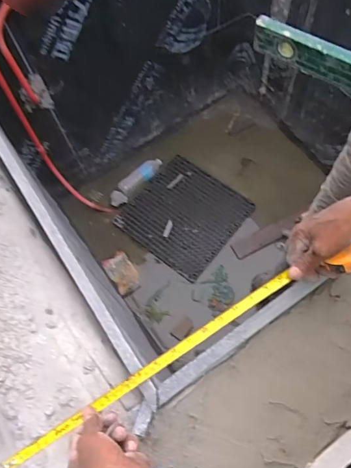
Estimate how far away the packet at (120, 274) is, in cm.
177.1
